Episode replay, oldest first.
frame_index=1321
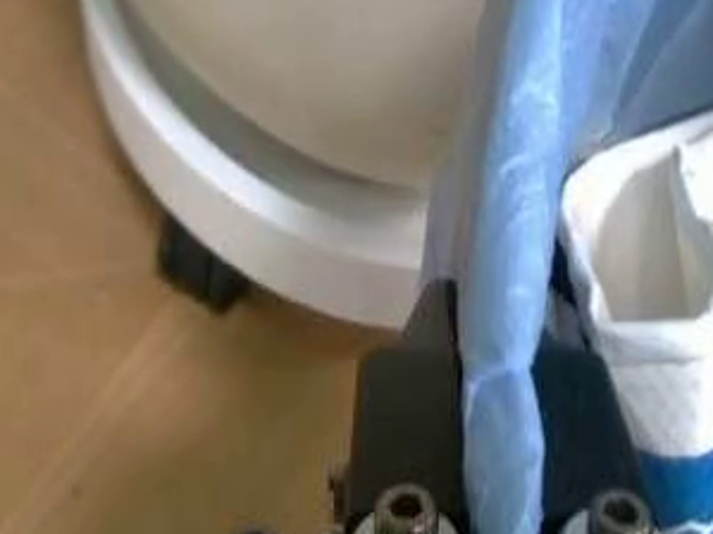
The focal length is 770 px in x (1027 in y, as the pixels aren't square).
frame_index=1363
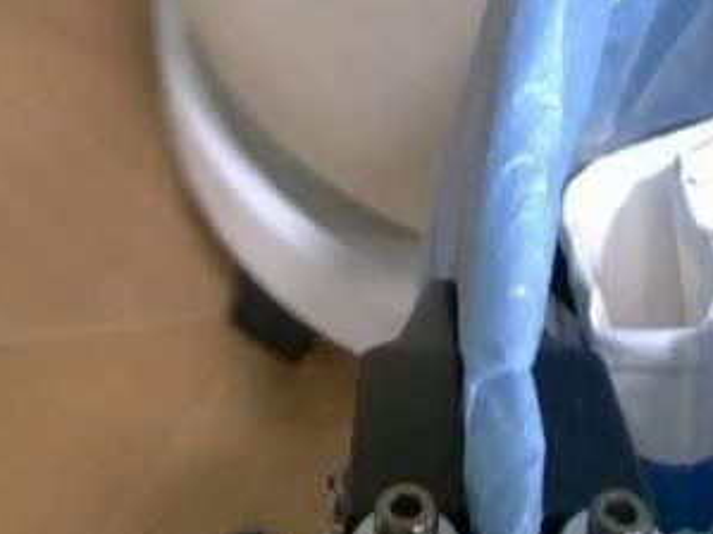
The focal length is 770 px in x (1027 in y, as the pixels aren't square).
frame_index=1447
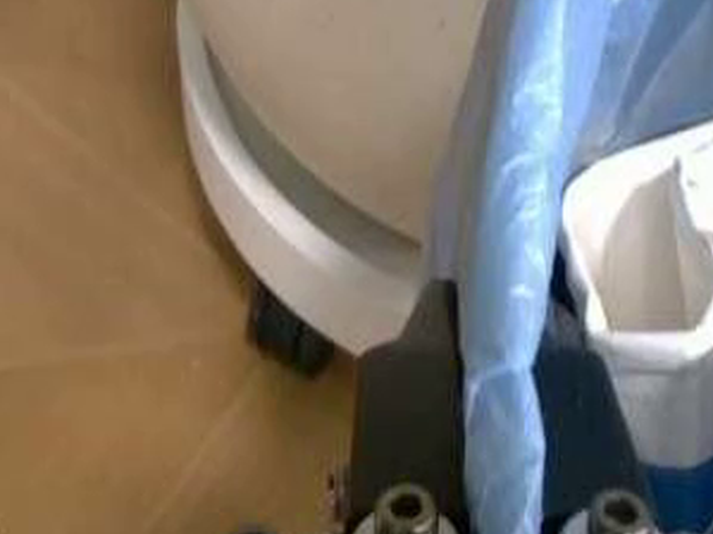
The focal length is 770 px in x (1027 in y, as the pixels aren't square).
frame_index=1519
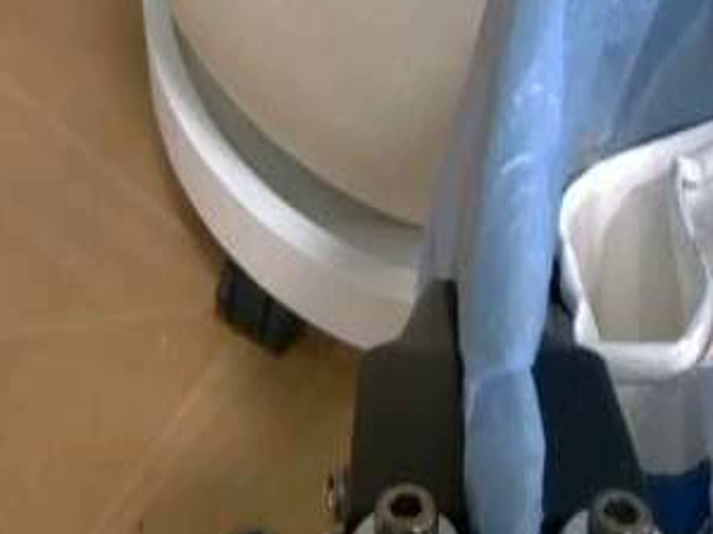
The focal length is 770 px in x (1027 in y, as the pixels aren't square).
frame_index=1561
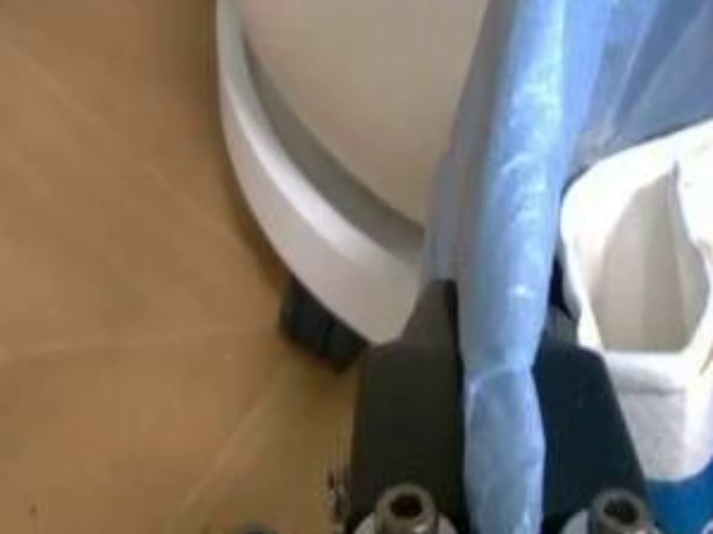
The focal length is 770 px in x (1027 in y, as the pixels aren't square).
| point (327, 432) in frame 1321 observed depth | 45.1 centimeters |
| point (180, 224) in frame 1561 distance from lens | 54.7 centimeters |
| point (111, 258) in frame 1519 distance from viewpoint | 50.7 centimeters |
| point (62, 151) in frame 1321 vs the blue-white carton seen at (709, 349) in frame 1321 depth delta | 37.2 centimeters |
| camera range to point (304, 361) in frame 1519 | 48.2 centimeters |
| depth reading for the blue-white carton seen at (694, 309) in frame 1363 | 15.5 centimeters |
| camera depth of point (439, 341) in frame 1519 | 11.9 centimeters |
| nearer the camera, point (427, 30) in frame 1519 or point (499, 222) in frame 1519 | point (499, 222) in frame 1519 |
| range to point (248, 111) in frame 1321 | 34.9 centimeters |
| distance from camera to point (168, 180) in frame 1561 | 56.5 centimeters |
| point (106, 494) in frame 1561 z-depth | 45.6 centimeters |
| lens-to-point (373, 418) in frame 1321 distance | 10.7 centimeters |
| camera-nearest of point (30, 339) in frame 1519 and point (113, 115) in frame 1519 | point (30, 339) in frame 1519 |
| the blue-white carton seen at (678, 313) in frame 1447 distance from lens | 15.9 centimeters |
